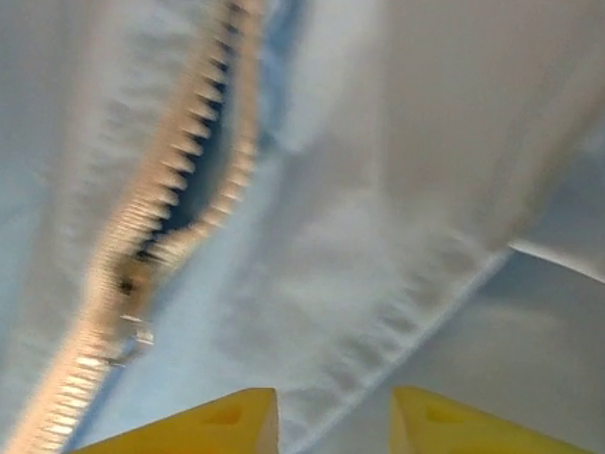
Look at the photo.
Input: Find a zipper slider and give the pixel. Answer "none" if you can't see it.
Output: (131,288)
